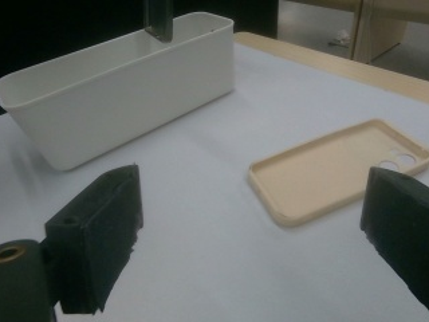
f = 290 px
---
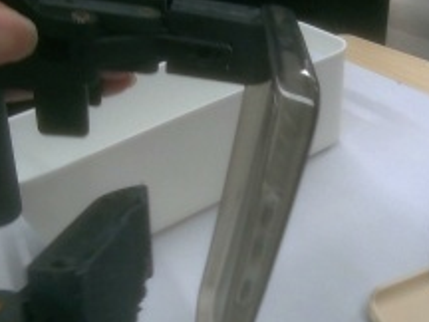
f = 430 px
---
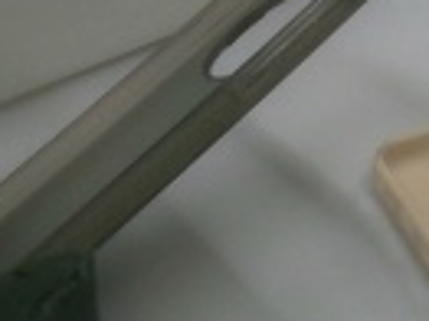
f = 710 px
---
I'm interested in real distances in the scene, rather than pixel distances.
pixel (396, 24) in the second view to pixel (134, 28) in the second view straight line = 239.5cm
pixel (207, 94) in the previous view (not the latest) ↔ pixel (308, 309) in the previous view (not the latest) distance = 22.2cm
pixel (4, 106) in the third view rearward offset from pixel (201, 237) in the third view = 8.4cm
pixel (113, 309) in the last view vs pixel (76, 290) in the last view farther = pixel (113, 309) in the last view
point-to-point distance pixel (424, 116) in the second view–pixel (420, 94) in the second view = 4.2cm
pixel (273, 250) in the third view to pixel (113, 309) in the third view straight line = 6.1cm
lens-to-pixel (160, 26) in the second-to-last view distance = 14.5cm
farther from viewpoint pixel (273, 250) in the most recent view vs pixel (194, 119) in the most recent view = pixel (273, 250) in the most recent view
